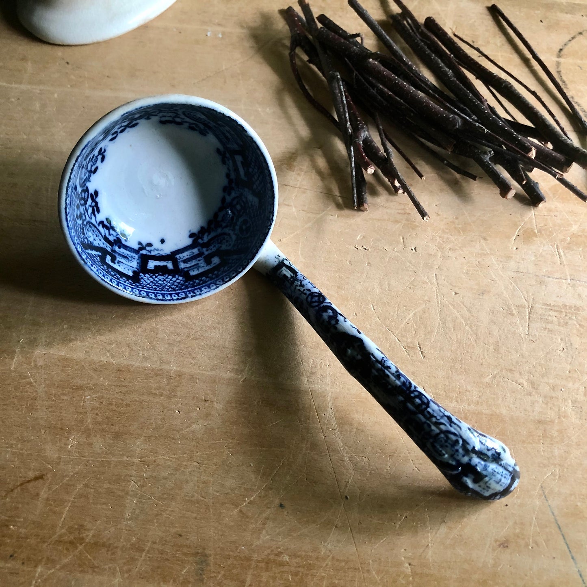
What's the depth of the ladle handle @ <398, 391> in this frame? (Unit: cm) Answer in JSON.
Answer:
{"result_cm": 23.1}
the depth at the blue transferware ladle @ <217, 229>? (Unit: cm) Answer in JSON.
Answer:
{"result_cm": 26.6}
How far away from the viewer does the spot at <368, 473> sit? (Unit: cm) Answer in JSON.
Answer:
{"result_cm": 24.8}
Determine the distance from the blue transferware ladle @ <217, 229> to the spot at <11, 116>. (Unit: cm) Answer in JSON.
Answer:
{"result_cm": 8.3}
How far from the camera would you say the spot at <433, 243> is? (Unit: cm) Answer in JSON.
Answer:
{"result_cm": 27.0}
In this photo, does the spot at <451, 274> lie less than 60 centimetres from the point the shot was taken from? Answer in JSON.
Answer:
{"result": true}
